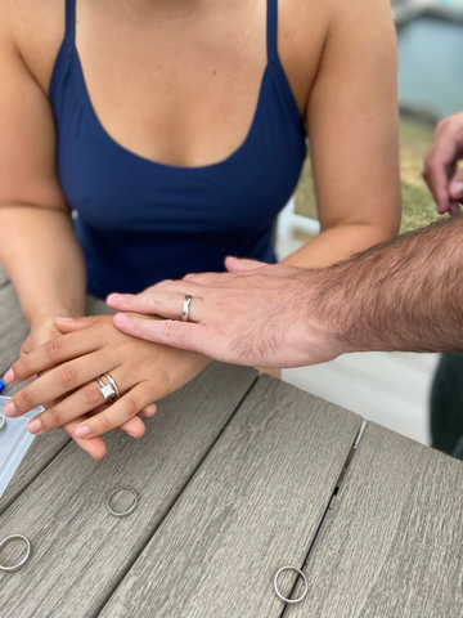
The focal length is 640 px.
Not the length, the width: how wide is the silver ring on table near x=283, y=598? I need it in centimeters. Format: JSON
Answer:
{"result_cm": 2.2}
